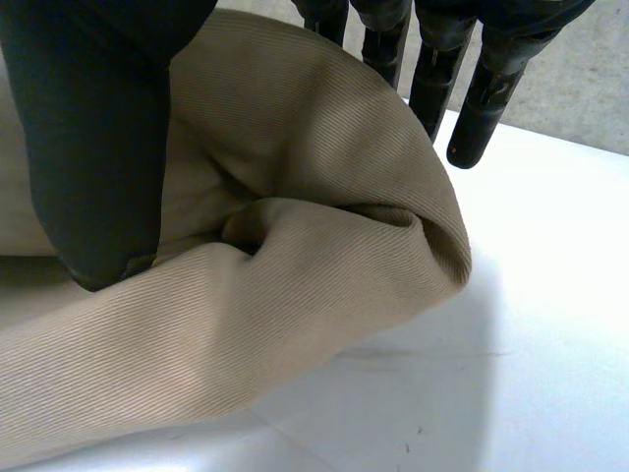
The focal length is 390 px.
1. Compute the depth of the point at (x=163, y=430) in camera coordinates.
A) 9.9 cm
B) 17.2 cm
A) 9.9 cm
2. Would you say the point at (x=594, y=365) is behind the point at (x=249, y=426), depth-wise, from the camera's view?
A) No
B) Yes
B) Yes
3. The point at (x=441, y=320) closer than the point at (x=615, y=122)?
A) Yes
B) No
A) Yes
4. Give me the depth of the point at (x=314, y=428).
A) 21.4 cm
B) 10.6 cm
B) 10.6 cm
